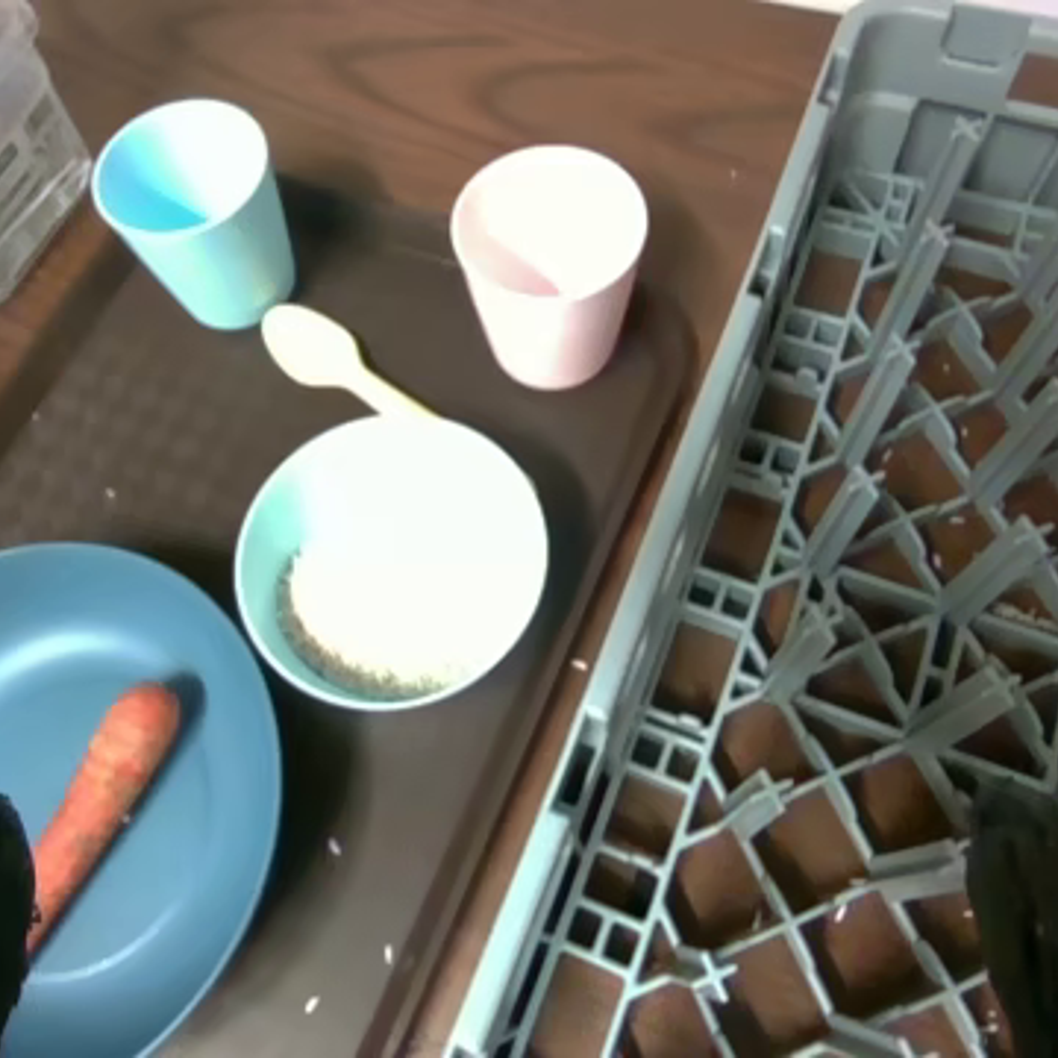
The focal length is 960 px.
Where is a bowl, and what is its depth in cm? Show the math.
Location: (401, 498)
Endpoints: (236, 562), (545, 562)
Apparent size = 545 - 236 = 309 px
Real size ~ 12.0 cm
Distance = focal length * real size / apparent size = 960 * 12.0 / 309 = 37.3 cm
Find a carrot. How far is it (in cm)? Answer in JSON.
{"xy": [130, 745], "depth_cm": 36.4}
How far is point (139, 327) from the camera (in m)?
0.478
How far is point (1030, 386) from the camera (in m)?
0.403
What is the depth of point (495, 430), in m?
0.433
